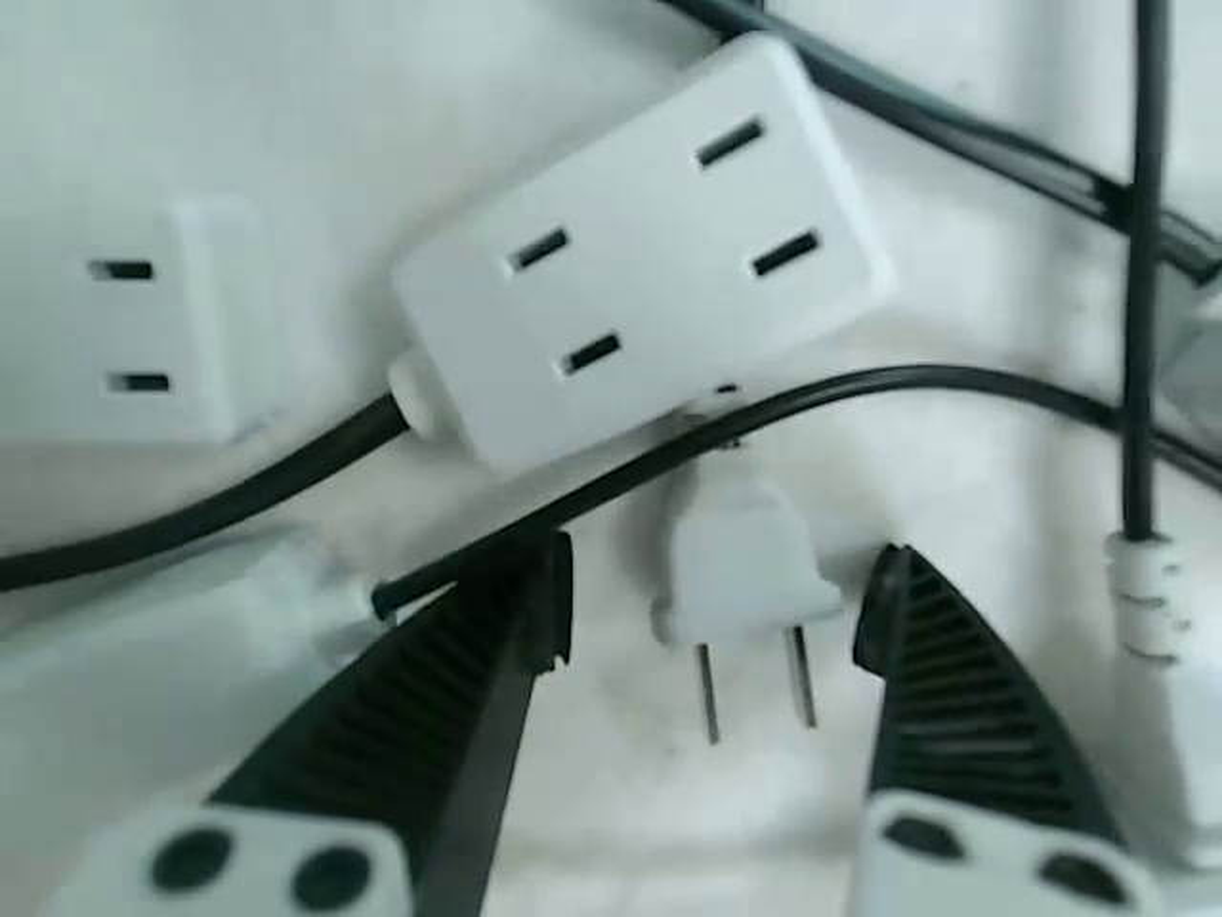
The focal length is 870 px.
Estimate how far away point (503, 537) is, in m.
0.122
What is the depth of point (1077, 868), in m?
0.071
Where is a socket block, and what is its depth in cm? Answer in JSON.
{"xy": [650, 251], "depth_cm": 9.5}
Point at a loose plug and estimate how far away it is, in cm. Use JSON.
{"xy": [743, 545], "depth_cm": 11.3}
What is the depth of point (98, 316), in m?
0.096
